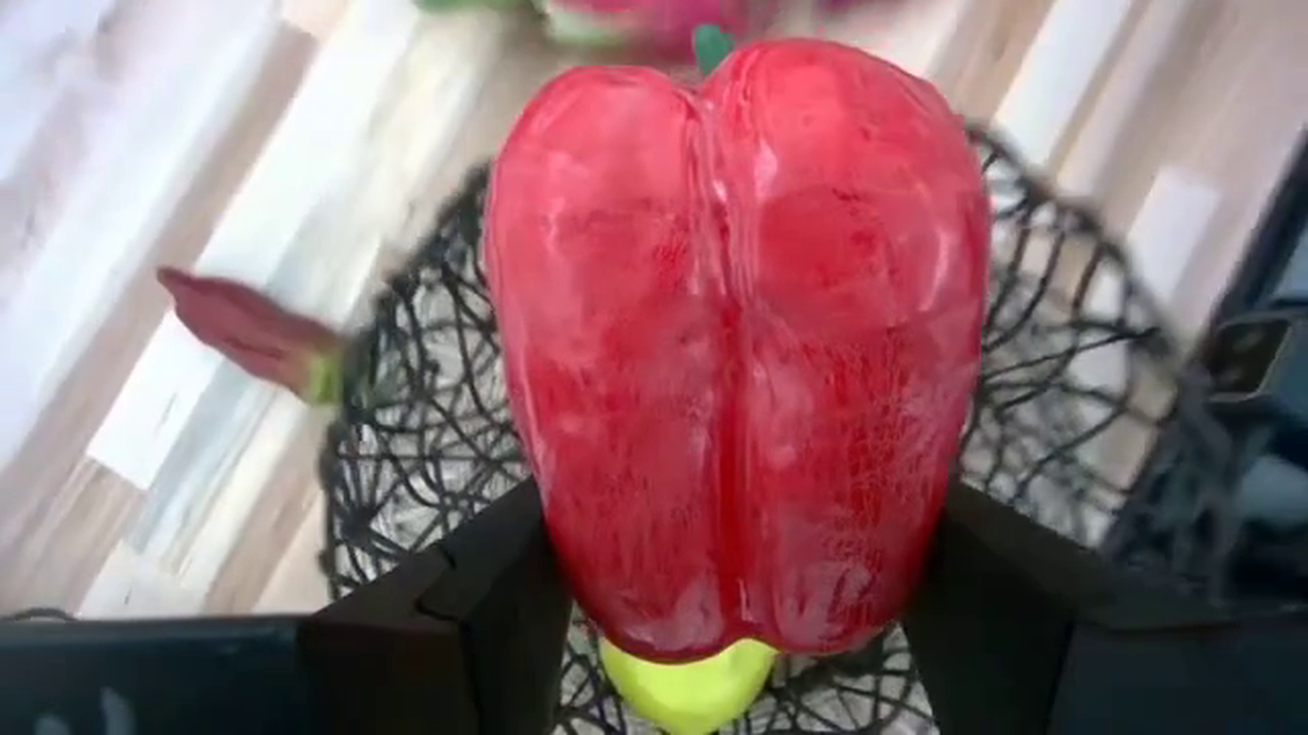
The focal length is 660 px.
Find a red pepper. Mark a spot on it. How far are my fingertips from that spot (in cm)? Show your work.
Where the fingertips would meet: at (721, 489), depth ~ 11.0 cm
Red pepper: at (738, 223), depth ~ 7.4 cm
Ahead = object depth - fingertip depth = 7.4 - 11.0 = -3.6 cm
Right of the fingertips ~ -0.1 cm
Down from the fingertips ~ -3.6 cm
Straight-line distance = sqrt(ahead**2 + right**2 + down**2) = sqrt((-3.6)**2 + (-0.1)**2 + (-3.6)**2) = 5.1 cm
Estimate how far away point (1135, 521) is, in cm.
31.2
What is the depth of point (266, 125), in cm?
37.8
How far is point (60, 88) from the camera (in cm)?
38.8
